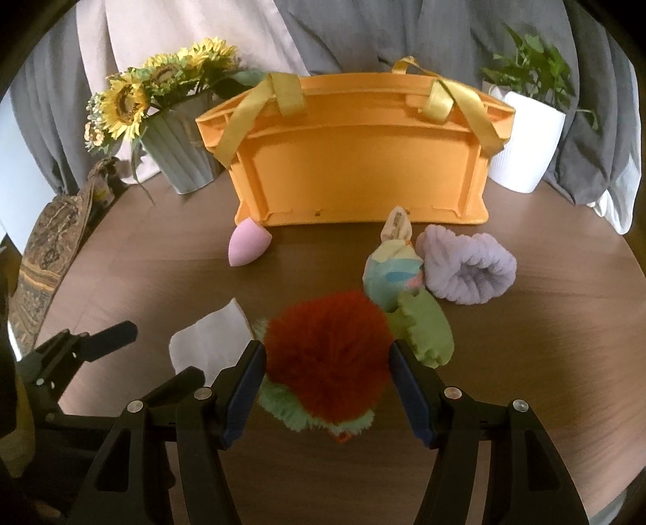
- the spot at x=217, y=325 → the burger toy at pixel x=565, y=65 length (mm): not visible
- which farther the spot at x=302, y=427 vs the pastel bunny toy: pastel bunny toy
- the lilac fuzzy roll depth estimate (mm): 164
- more remote of the spot at x=307, y=70 and the orange basket at pixel x=355, y=161: spot at x=307, y=70
- pink egg-shaped sponge pixel: x=246, y=244
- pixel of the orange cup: not visible
